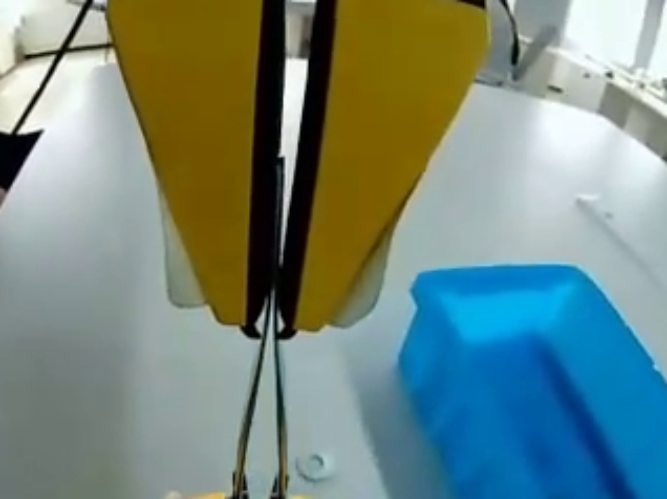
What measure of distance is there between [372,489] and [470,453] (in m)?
0.043

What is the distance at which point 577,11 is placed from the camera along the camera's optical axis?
3.427 metres

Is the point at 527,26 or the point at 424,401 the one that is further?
the point at 527,26

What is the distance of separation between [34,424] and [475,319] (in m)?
0.219

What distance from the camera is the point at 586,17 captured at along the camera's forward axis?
11.367 feet

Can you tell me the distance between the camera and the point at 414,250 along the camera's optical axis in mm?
307

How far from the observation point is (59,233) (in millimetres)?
259

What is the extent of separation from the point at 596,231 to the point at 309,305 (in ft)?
1.465

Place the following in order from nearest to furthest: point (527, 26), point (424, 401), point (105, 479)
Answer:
point (105, 479) → point (424, 401) → point (527, 26)

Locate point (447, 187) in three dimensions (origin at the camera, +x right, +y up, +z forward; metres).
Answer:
(0.107, 0.058, 0.402)

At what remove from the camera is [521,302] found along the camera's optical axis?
0.227 meters

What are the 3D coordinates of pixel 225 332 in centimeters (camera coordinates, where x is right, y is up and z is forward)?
(-5.5, -4.2, 21.9)

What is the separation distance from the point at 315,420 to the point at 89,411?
0.336 ft

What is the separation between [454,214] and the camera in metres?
0.362

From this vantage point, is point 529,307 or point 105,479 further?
point 529,307

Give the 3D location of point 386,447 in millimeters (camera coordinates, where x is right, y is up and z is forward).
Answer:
(26, -86, 181)

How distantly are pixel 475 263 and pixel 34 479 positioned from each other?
29.6cm

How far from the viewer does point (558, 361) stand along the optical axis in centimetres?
23.6

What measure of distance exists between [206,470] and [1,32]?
14.160 ft

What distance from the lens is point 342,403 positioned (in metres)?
0.197

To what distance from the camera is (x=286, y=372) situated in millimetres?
206

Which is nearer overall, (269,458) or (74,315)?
(269,458)

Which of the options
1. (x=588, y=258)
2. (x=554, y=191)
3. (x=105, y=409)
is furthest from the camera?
(x=554, y=191)
